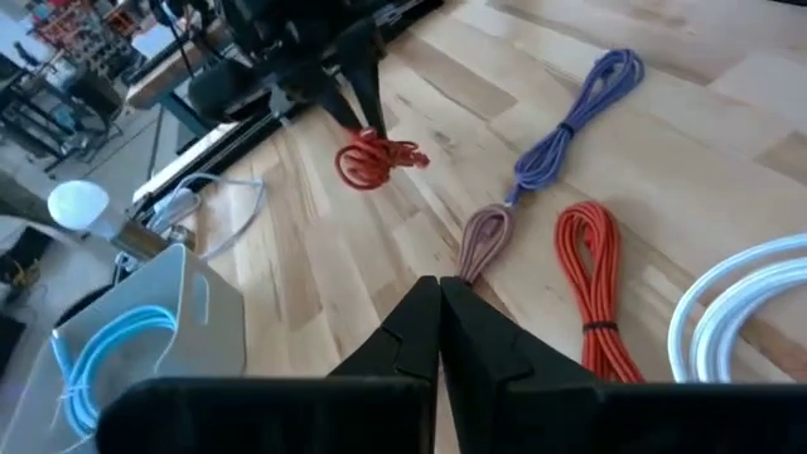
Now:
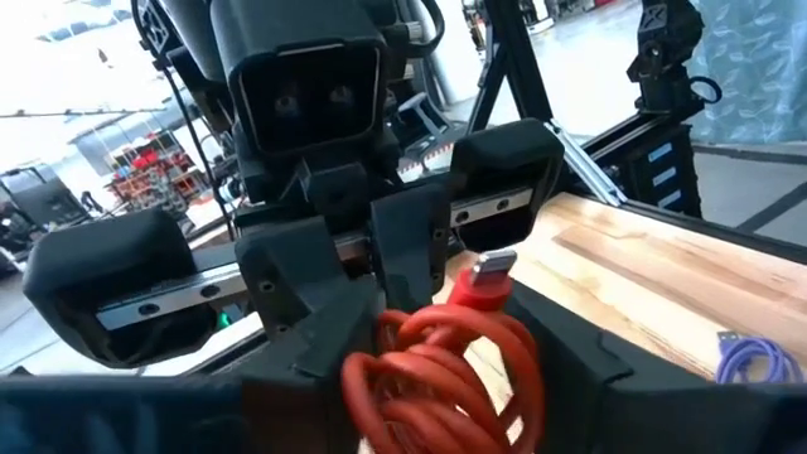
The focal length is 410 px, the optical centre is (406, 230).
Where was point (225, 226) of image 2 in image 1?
[177, 54]
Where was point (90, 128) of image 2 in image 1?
out of view
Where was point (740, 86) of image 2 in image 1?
out of view
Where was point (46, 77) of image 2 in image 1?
out of view
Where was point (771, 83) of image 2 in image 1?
out of view
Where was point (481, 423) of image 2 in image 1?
on the gripper
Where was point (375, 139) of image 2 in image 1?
moved
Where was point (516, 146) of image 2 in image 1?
moved
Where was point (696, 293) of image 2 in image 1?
[593, 27]
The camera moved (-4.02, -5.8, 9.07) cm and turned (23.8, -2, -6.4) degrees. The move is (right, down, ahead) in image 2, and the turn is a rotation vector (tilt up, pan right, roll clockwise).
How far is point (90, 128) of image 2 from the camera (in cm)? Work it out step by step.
Same point in image 1: out of view, so can't triangulate
Estimated depth: about 422.1 cm
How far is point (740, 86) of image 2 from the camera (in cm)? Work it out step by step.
Same point in image 1: out of view, so can't triangulate
Estimated depth: about 190.7 cm
